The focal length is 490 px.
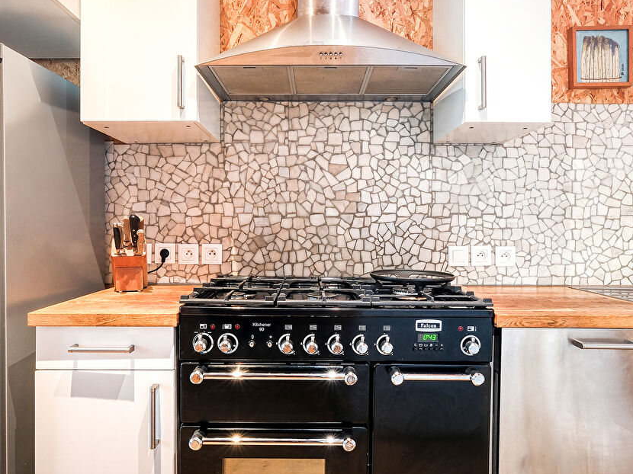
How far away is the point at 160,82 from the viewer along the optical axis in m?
1.89

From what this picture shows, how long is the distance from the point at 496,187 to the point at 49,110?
202cm

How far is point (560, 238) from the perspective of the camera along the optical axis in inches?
95.4

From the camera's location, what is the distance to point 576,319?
1.70m

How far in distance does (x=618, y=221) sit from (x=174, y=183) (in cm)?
218

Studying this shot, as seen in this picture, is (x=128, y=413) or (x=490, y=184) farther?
(x=490, y=184)

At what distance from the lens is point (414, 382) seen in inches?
66.1

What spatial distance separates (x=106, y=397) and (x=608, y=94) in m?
2.57

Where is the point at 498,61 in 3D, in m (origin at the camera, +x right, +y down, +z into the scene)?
(0.72, -0.70, 1.91)

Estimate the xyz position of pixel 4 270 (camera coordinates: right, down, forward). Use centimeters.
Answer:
(-104, 11, 161)

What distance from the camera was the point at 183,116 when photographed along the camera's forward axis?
1.91 m

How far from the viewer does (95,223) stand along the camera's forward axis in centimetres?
226

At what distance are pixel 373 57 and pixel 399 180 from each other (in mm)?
727

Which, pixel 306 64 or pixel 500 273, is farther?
pixel 500 273

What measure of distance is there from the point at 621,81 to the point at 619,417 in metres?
1.56

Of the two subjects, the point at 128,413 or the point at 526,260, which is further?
the point at 526,260

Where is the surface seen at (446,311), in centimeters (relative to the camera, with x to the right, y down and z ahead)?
(44, 25, 168)

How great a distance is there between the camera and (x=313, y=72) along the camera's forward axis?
1974mm

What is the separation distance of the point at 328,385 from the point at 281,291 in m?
0.39

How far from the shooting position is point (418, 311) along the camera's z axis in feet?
5.52

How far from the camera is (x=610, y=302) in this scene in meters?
1.90
